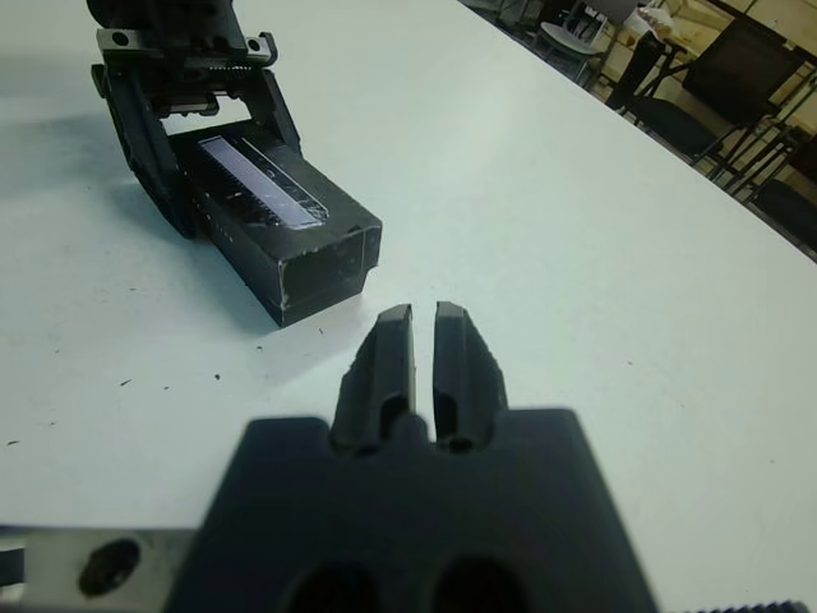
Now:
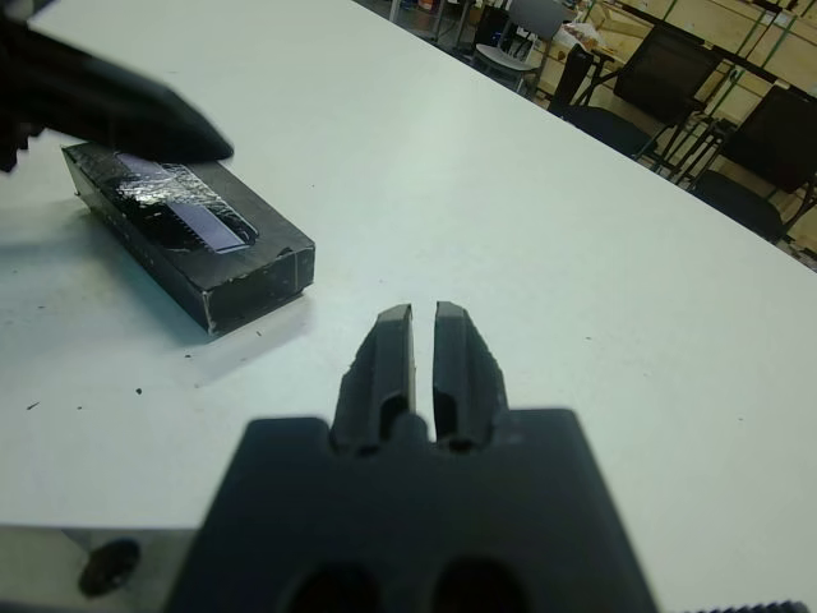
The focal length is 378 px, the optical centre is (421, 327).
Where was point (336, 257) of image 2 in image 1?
[393, 259]
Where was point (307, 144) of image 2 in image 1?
[371, 138]
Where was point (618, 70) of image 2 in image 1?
[690, 63]
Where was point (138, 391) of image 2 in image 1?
[216, 376]
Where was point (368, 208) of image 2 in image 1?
[426, 210]
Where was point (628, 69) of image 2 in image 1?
[701, 62]
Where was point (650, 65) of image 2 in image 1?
[725, 61]
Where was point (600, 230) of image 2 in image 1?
[655, 248]
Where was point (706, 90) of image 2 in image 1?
[782, 93]
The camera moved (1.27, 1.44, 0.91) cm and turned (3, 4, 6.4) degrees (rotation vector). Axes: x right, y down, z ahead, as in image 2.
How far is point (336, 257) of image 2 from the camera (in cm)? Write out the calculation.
In image 1: (393, 259)
Lens distortion: small
With the camera's turn undone = (393, 259) rotated by (-3, -4, -6.4) degrees = (360, 284)
Disparity in y = 284 - 257 = 27 px
Pixels from centre = 284 - 327 = -43 px
Depth = (focal length * move down - pixels from centre * move ahead) / disparity = (378 * 1.44 - (-43) * 0.91) / 27 = (544.32 - (-39.13)) / 27 = 583.45 / 27 = 21.6 cm
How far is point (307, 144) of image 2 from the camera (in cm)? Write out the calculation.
In image 1: (371, 138)
Lens distortion: small
With the camera's turn undone = (371, 138) rotated by (-3, -4, -6.4) degrees = (326, 168)
Disparity in y = 168 - 144 = 24 px
Pixels from centre = 168 - 327 = -159 px
Depth = (focal length * move down - pixels from centre * move ahead) / disparity = (378 * 1.44 - (-159) * 0.91) / 24 = (544.32 - (-144.69)) / 24 = 689.01 / 24 = 28.7 cm
